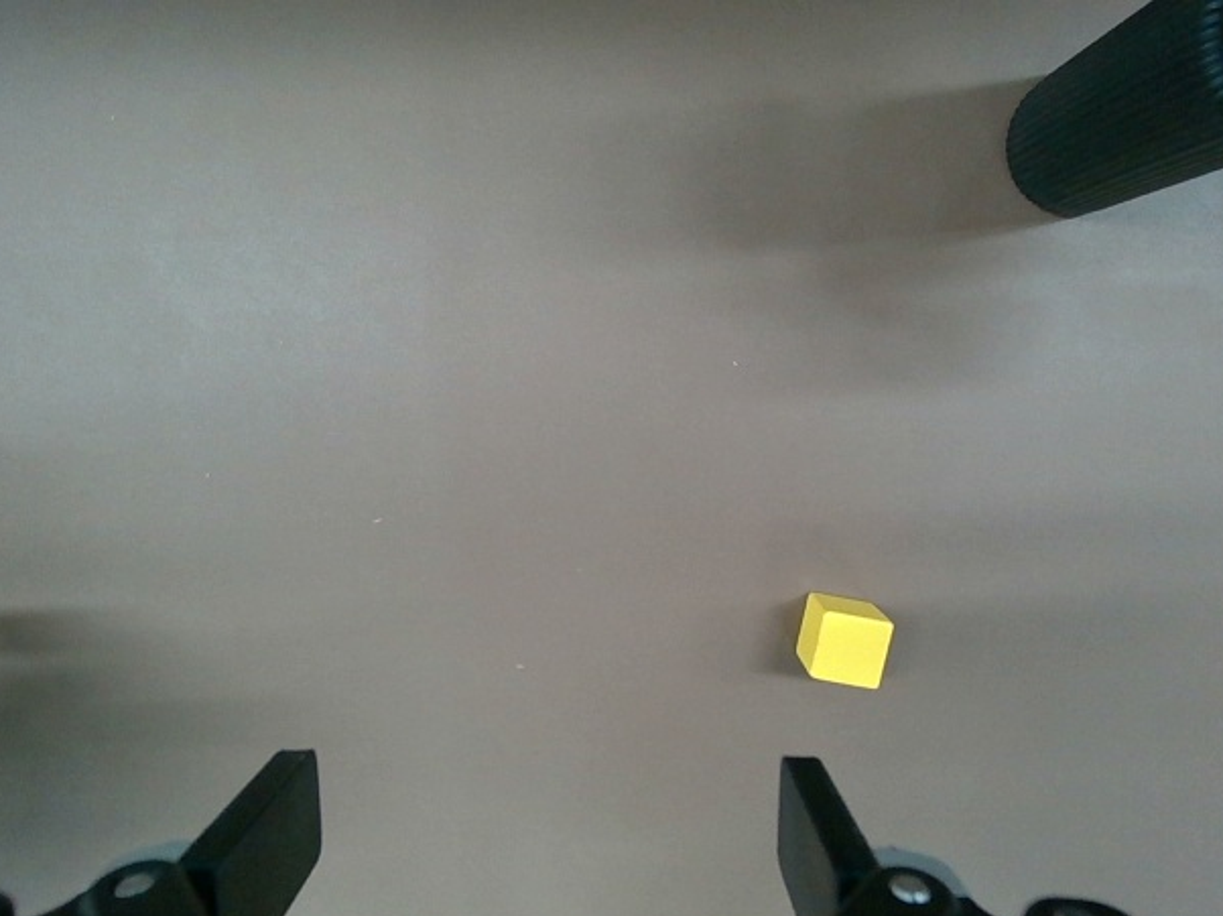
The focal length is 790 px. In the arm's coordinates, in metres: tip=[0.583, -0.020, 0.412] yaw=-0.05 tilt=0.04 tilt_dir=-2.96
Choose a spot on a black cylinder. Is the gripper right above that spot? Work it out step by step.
Black cylinder: pixel (1146, 112)
Spot straight below the gripper: (607, 502)
Gap right in the image: about 0.279 m
Gap up in the image: about 0.215 m
Image right, in the arm's axes = (cos(yaw), sin(yaw)) = (cos(-0.05), sin(-0.05)) = (0.999, -0.050)
Image up, in the arm's axes = (-sin(yaw), cos(yaw)) = (0.050, 0.999)
Move = gap right * image right + gap up * image up = 0.279 * (0.999, -0.050) + 0.215 * (0.050, 0.999) = (0.289, 0.201) m
Target = tip + move = (0.583, -0.020) + (0.289, 0.201) = (0.872, 0.181) m
Length of the move = sqrt(0.289^2 + 0.201^2) = 0.352 m
Lined up (within 0.02 m)? 0.352 >= 0.02, so no
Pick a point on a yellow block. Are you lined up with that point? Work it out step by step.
Yellow block: pixel (844, 638)
Spot straight below the gripper: (607, 502)
Gap right in the image: about 0.161 m
Gap up in the image: about -0.090 m
Image right, in the arm's axes = (cos(yaw), sin(yaw)) = (cos(-0.05), sin(-0.05)) = (0.999, -0.050)
Image up, in the arm's axes = (-sin(yaw), cos(yaw)) = (0.050, 0.999)
Move = gap right * image right + gap up * image up = 0.161 * (0.999, -0.050) + (-0.090) * (0.050, 0.999) = (0.156, -0.098) m
Target = tip + move = (0.583, -0.020) + (0.156, -0.098) = (0.739, -0.118) m
Length of the move = sqrt(0.156^2 + (-0.098)^2) = 0.184 m
Lined up (within 0.02 m)? 0.184 >= 0.02, so no
